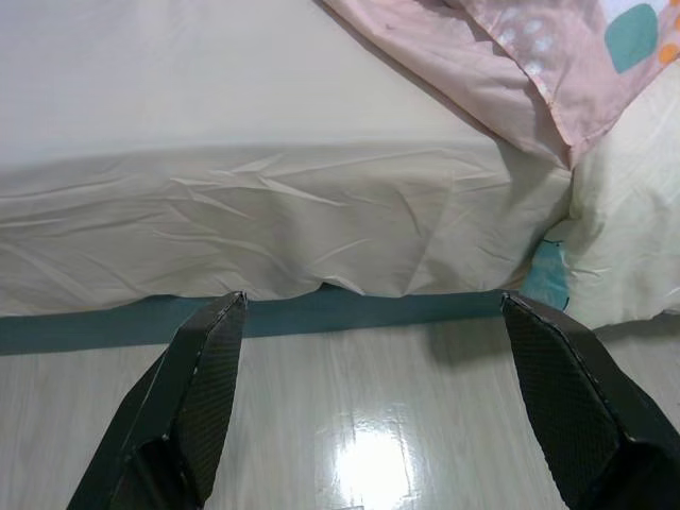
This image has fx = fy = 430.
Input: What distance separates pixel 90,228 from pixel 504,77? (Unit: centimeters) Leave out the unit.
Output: 39.3
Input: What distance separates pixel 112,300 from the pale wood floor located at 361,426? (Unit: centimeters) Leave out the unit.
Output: 42.2
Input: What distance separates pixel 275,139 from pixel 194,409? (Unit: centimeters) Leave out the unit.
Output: 31.5
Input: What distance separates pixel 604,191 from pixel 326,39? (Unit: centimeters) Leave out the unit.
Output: 30.1
